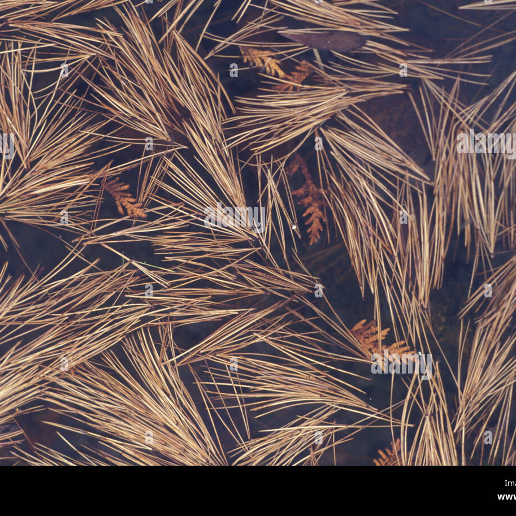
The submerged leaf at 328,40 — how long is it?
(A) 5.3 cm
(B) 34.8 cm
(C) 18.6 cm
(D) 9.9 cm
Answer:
A
